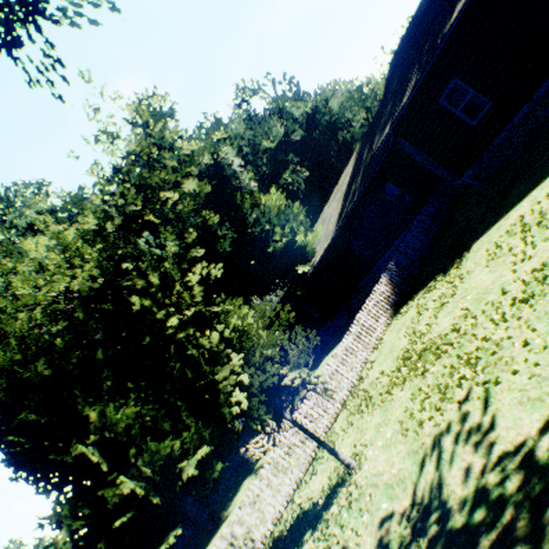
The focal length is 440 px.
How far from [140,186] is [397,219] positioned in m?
16.8

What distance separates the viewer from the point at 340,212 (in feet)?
93.0

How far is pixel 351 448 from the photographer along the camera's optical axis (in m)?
11.2

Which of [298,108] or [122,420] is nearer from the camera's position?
[122,420]

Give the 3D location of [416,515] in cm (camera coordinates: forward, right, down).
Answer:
(668, 225, 380)

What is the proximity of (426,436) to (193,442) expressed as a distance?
825 inches

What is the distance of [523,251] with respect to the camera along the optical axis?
9.11 metres

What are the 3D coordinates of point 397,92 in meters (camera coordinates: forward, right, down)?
(17.34, 4.82, -7.04)

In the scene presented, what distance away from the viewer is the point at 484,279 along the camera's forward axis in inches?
405

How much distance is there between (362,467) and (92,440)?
1925 centimetres

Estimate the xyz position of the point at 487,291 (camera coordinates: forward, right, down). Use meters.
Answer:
(9.54, 4.74, 0.40)

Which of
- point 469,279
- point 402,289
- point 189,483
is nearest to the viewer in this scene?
point 469,279

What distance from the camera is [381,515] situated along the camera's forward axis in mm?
7516

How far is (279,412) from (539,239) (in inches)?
263

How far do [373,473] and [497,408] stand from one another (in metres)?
3.31

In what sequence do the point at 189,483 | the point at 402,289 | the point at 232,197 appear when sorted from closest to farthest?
the point at 402,289 < the point at 189,483 < the point at 232,197

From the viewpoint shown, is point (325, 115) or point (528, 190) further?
point (325, 115)

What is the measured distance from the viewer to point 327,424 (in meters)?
14.8

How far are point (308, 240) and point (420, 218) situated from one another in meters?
13.5

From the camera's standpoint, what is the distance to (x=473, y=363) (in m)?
7.56

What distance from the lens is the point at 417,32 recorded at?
1738 centimetres

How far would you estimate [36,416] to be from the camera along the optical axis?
24.5 metres

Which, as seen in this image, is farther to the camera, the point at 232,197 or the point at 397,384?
the point at 232,197
